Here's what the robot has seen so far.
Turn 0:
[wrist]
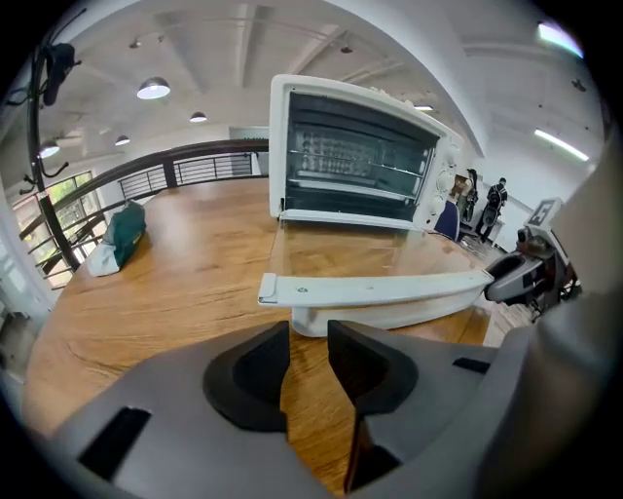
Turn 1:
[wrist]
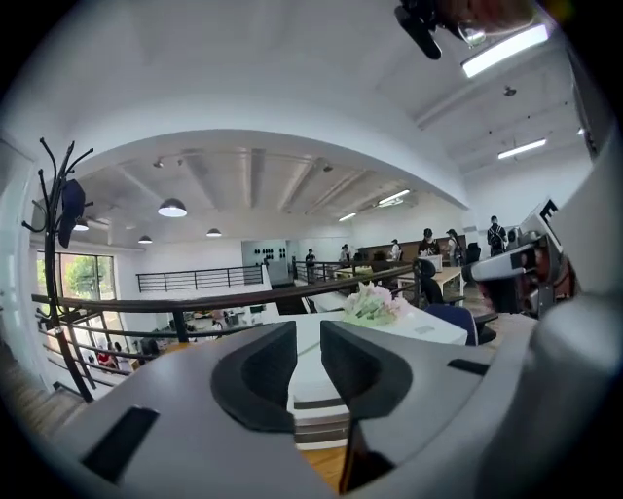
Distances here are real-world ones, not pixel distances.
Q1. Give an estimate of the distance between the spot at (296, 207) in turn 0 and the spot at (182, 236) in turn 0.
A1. About 246 mm, straight-line.

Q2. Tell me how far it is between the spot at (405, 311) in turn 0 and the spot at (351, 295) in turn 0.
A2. Approximately 74 mm.

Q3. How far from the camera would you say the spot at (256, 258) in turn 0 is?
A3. I'd estimate 214 mm.

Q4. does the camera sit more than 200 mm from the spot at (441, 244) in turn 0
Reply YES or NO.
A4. YES.

